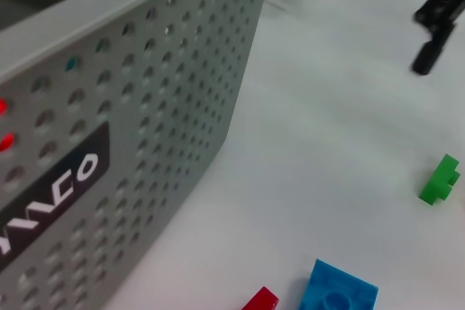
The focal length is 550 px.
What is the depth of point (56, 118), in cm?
13.0
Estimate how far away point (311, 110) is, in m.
0.361
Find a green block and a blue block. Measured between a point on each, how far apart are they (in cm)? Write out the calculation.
Green block: pixel (445, 176), depth ≈ 32.3 cm
Blue block: pixel (335, 295), depth ≈ 25.1 cm
Offset across the image ≈ 8.4 cm
Depth offset = 32.3 − 25.1 = 7.2 cm
Distance = √(offset across the image² + depth offset²) = √(8.4² + 7.2²) = 11.1 cm
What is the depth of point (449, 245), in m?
0.302
